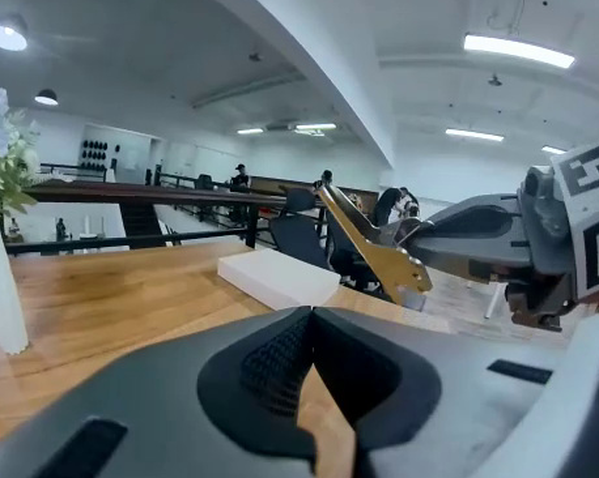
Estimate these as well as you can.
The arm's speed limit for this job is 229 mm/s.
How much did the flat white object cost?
I can't tell its price from the photo.
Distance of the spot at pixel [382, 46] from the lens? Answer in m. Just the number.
1.96
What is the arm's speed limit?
The arm's speed limit is 229 mm/s.
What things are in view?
I can see gripper jaws, a wooden surface, a flat white box-like object, another robotic gripper, dark chairs, a railing, flowers, people in the background and ceiling lights.
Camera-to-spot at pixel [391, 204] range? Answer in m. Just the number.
3.61
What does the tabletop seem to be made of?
It seems to be made of wood.
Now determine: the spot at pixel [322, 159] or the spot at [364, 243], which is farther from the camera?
spot at pixel [322, 159]
